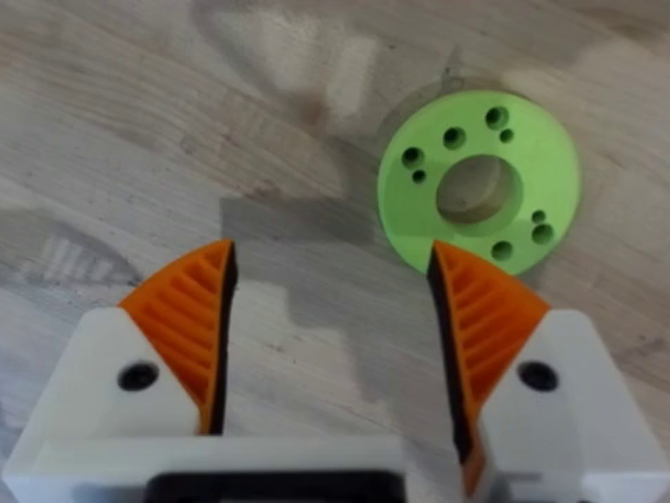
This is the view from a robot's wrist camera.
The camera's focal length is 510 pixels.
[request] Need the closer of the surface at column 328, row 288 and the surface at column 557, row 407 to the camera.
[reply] The surface at column 557, row 407 is nearer the lens.
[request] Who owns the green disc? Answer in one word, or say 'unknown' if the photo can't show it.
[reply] Unknown
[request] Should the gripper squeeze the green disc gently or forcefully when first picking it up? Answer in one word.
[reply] Gently
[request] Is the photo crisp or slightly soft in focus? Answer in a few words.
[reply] Slightly soft and blurry
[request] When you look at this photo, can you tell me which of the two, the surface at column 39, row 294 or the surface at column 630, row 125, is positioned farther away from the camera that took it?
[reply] The surface at column 39, row 294 is further away.
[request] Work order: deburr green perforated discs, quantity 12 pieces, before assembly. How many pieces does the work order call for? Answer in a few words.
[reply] 12 pieces
